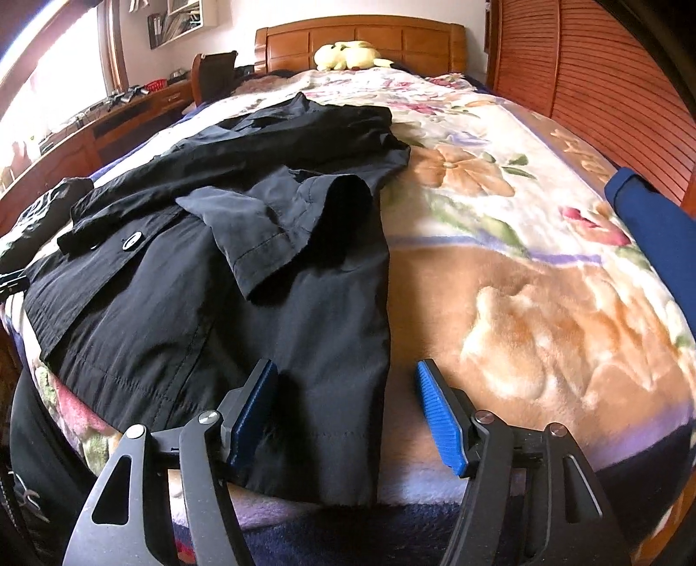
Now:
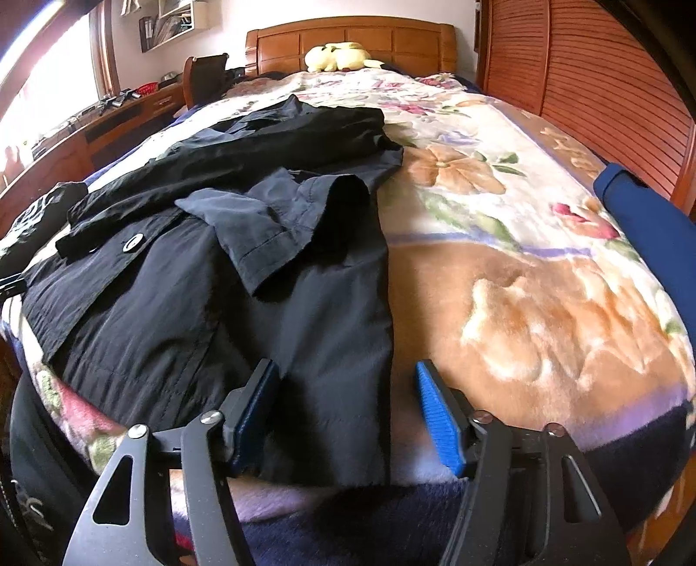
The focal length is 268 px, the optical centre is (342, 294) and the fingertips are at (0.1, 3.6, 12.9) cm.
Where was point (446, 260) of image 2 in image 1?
[450, 265]
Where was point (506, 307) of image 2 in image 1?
[511, 318]
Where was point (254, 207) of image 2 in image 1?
[253, 207]
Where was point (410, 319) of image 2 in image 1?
[409, 328]
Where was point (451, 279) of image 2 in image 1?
[455, 286]
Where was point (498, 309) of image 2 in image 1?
[503, 320]
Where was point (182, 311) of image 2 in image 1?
[176, 313]
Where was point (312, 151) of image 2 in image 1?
[316, 150]
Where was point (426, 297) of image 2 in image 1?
[427, 306]
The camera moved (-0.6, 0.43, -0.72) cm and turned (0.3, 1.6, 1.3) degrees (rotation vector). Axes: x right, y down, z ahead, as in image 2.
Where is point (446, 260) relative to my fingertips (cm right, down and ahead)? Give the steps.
In image 1: (450, 265)
Lens distortion: small
Without the rotation = (450, 265) rotated by (-0.3, -1.6, -1.3) degrees = (441, 264)
Shift in x = 441 - 446 = -5 px, too small to triangulate
Estimated depth ~ 18.5 cm
Right of the camera ~ 7.6 cm
Down from the camera ~ -2.5 cm
From the fingertips = (right, down, depth) - fingertips = (7.6, -2.5, 18.5) - (0.1, 3.6, 12.9) = (7.5, -6.1, 5.6) cm
Between the fingers? no
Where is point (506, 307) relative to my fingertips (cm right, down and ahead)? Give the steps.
In image 1: (511, 318)
Lens distortion: too large to triangulate
Estimated depth ~ 14.8 cm
Right of the camera ~ 10.4 cm
Down from the camera ~ 0.8 cm
From the fingertips = (right, down, depth) - fingertips = (10.4, 0.8, 14.8) - (0.1, 3.6, 12.9) = (10.3, -2.8, 1.9) cm
Between the fingers? no
